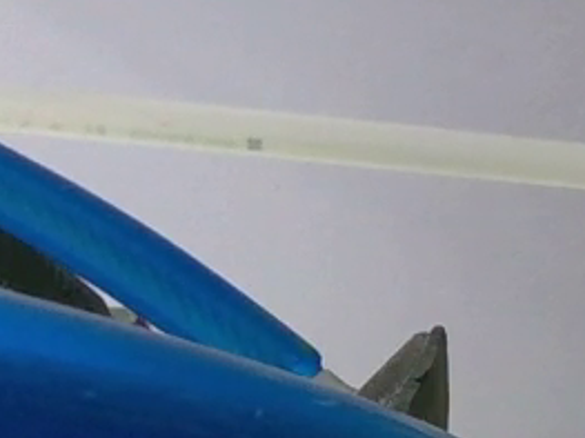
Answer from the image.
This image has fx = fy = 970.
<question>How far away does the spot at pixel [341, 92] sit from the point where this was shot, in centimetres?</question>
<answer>93.2 centimetres or so.</answer>
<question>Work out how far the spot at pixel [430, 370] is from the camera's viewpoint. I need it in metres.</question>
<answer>The spot at pixel [430, 370] sits about 0.123 metres away.</answer>
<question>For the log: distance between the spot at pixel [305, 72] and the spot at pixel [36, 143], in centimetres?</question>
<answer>roughly 26.2 centimetres</answer>
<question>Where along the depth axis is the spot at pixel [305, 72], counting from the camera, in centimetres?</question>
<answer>Approximately 93.7 centimetres.</answer>
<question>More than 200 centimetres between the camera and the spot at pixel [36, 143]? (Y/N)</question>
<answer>N</answer>
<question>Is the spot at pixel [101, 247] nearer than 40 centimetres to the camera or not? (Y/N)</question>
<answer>Y</answer>
